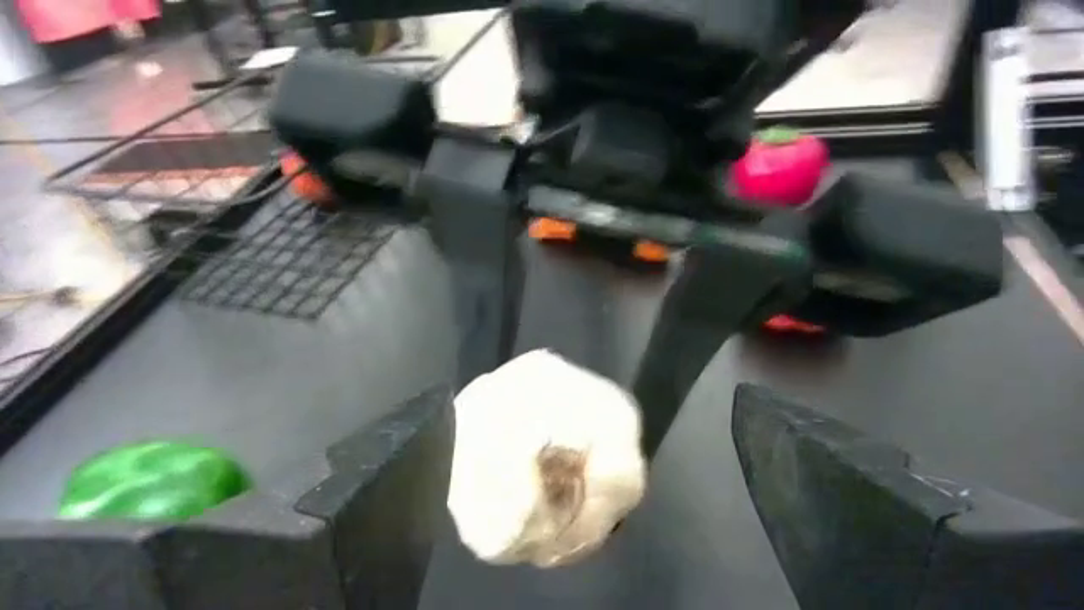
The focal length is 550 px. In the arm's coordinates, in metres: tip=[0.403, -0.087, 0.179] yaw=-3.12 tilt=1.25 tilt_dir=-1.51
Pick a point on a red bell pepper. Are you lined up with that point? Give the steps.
Red bell pepper: at (776, 171)
Where the gripper would land if it went straight down: (598, 425)
Offset right in the picture ≈ 0.158 m
Offset up in the picture ≈ 0.332 m
Picture right, in the arm's axes = (cos(yaw), sin(yaw)) = (cos(-3.12), sin(-3.12)) = (-1.000, -0.022)
Picture up, in the arm's axes = (-sin(yaw), cos(yaw)) = (0.022, -1.000)
Move = offset right × picture right + offset up × picture up = 0.158 × (-1.000, -0.022) + 0.332 × (0.022, -1.000) = (-0.151, -0.335) m
Goal = tip + move = (0.403, -0.087) + (-0.151, -0.335) = (0.252, -0.422) m
Distance to move = √((-0.151)² + (-0.335)²) = 0.367 m
Lined up (within 0.02 m)? 0.367 ≥ 0.02, so no
